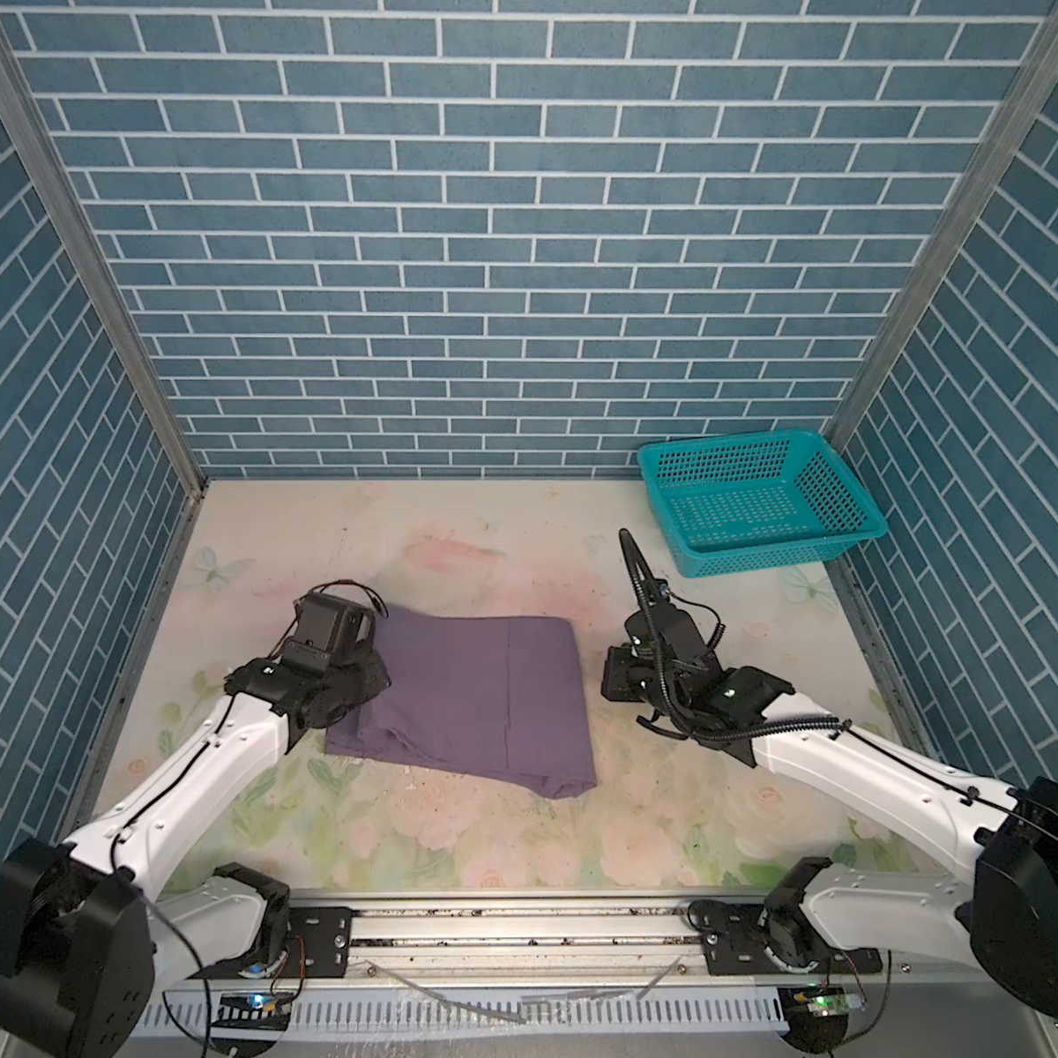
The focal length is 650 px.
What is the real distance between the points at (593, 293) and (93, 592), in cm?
86.1
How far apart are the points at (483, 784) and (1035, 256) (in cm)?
95.2
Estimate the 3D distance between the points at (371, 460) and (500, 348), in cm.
34.5
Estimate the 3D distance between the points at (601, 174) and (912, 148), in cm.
39.5
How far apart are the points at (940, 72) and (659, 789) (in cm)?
94.4
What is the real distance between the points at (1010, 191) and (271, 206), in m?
0.957
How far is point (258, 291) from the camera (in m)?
0.971
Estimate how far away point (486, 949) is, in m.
0.762
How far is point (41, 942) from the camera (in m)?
0.429
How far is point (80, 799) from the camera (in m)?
0.906
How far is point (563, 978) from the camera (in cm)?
74.0
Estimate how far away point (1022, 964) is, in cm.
42.8
